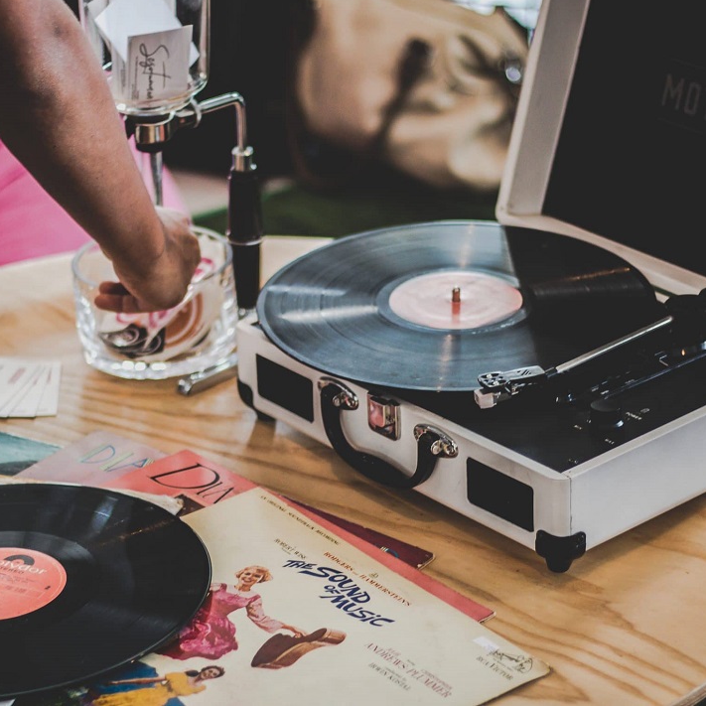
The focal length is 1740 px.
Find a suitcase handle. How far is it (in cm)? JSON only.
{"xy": [371, 462], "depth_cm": 127.4}
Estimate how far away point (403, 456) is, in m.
1.26
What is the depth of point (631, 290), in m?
1.30
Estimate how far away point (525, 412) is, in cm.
121.9
